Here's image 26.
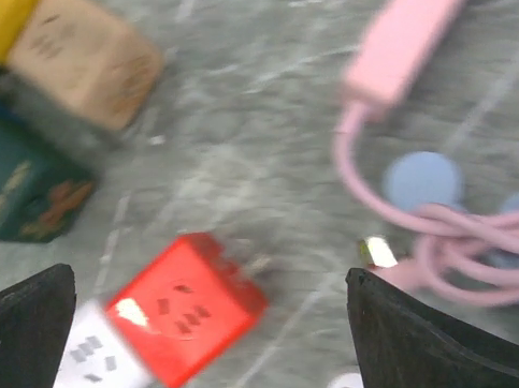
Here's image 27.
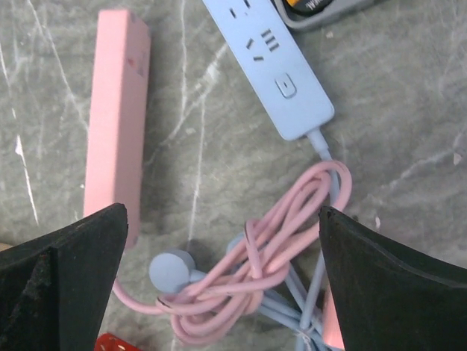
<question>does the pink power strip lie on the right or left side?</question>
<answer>left</answer>
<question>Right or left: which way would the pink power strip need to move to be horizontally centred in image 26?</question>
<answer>left</answer>
